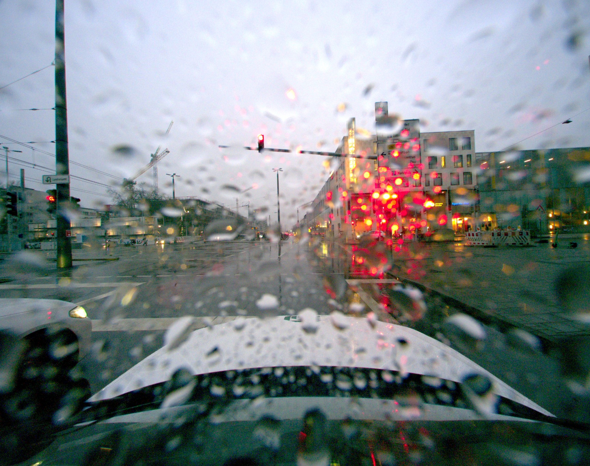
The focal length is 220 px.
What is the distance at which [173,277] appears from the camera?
7481 millimetres

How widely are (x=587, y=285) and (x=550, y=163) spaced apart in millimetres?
65123

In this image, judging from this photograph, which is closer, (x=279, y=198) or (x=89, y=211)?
(x=89, y=211)

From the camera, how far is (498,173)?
156 feet

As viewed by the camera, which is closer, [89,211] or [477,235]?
[89,211]

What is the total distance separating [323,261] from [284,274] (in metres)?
49.4

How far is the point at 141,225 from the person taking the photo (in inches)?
2373

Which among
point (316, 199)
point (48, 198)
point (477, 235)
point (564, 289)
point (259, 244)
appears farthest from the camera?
point (316, 199)

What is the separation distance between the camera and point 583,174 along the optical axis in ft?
154

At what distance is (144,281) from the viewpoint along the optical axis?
23.0 ft

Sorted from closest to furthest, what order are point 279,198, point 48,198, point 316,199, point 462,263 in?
point 462,263, point 48,198, point 279,198, point 316,199

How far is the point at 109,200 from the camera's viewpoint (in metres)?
11.2

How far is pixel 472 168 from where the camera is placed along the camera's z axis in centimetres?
949

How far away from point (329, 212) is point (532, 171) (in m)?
43.9

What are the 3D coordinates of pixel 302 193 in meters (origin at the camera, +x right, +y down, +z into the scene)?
(0.84, -9.67, 56.53)

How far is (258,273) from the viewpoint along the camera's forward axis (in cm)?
815

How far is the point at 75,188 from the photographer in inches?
410

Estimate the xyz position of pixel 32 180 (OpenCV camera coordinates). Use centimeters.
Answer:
(-1166, -221, 965)

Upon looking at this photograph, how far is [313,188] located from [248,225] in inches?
914

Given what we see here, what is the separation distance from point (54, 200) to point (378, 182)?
1513cm

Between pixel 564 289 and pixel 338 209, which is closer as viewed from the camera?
pixel 564 289

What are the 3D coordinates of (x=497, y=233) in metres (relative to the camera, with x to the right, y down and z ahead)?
(13.48, 0.12, 15.02)

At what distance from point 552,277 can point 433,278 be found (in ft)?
9.44
